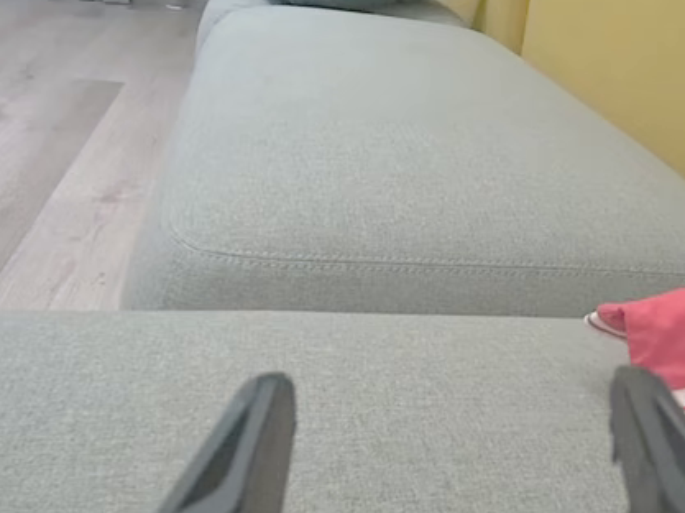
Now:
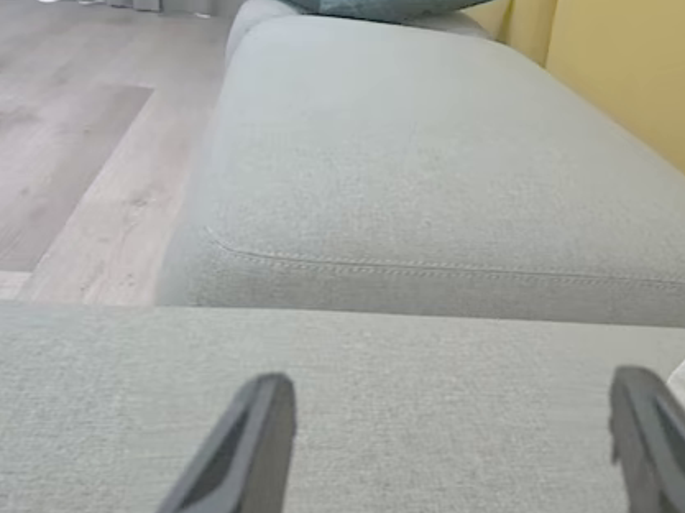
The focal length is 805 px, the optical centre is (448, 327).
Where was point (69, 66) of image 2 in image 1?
[37, 61]
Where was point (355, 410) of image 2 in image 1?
[323, 418]
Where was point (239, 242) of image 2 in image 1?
[205, 241]
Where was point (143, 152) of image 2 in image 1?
[114, 147]
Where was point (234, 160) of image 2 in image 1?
[200, 155]
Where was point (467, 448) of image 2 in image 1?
[441, 456]
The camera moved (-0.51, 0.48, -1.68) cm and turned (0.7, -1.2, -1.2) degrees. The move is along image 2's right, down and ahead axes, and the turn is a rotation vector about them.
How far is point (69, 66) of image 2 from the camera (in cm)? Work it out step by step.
Same point in image 1: (37, 61)
Lens distortion: small
Without the rotation = (37, 61) rotated by (-0.7, 1.2, 1.2) degrees = (65, 66)
Parallax in x = 65 − 69 = -4 px, too small to triangulate
Estimated depth ≈ 236.0 cm
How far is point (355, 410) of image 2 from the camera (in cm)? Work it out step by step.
Same point in image 1: (323, 418)
Lens distortion: small
Without the rotation = (323, 418) rotated by (-0.7, 1.2, 1.2) degrees = (338, 425)
Parallax in x = 338 − 355 = -17 px
Pixels from centre = 338 − 448 = -110 px
Depth = (focal length × move right − pixels from centre × move ahead) ÷ parallax = (805 × (-0.51) − (-110) × (-1.68)) ÷ (-17) = (-410.55 − 184.8) ÷ (-17) = -595.35 ÷ (-17) = 35.0 cm
